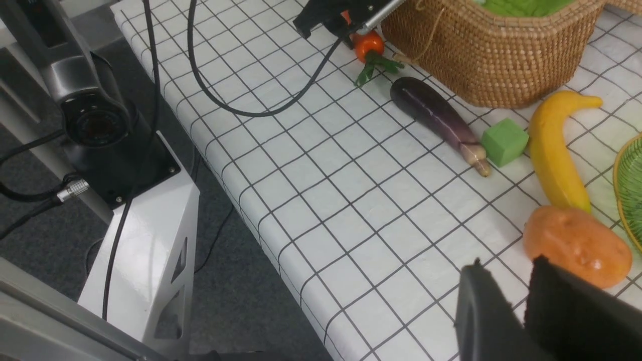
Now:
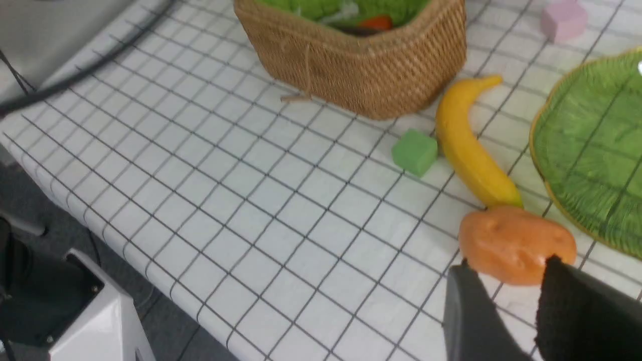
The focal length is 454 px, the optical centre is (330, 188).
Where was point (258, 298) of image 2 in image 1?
[320, 223]
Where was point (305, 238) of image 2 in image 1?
[376, 186]
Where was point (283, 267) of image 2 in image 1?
[350, 205]
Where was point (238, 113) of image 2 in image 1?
[344, 61]
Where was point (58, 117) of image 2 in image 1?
[175, 13]
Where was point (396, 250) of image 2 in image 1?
[458, 223]
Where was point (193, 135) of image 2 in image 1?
[298, 66]
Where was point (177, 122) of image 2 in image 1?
[285, 50]
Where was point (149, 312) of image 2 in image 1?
hidden
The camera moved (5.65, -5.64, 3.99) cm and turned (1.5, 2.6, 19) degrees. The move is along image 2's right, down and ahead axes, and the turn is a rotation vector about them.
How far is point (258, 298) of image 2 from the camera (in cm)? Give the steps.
Match in image 1: (320, 223)
Lens distortion: small
Without the rotation = (320, 223) rotated by (-1.5, -2.6, -19) degrees = (314, 240)
Parallax in y = 240 - 298 = -58 px
Pixels from centre = 240 - 188 = 52 px
Depth = (focal length × move down - pixels from centre × move ahead) / parallax = (454 × (-5.64) - 52 × 3.99) / (-58) = (-2560.56 - 207.48) / (-58) = -2768.04 / (-58) = 47.7 cm
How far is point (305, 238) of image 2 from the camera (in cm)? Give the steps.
Match in image 1: (376, 186)
Lens distortion: small
Without the rotation = (376, 186) rotated by (-1.5, -2.6, -19) degrees = (354, 186)
Parallax in y = 186 - 238 = -52 px
Pixels from centre = 186 - 188 = -2 px
Depth = (focal length × move down - pixels from centre × move ahead) / parallax = (454 × (-5.64) - (-2) × 3.99) / (-52) = (-2560.56 - (-7.98)) / (-52) = -2552.58 / (-52) = 49.1 cm
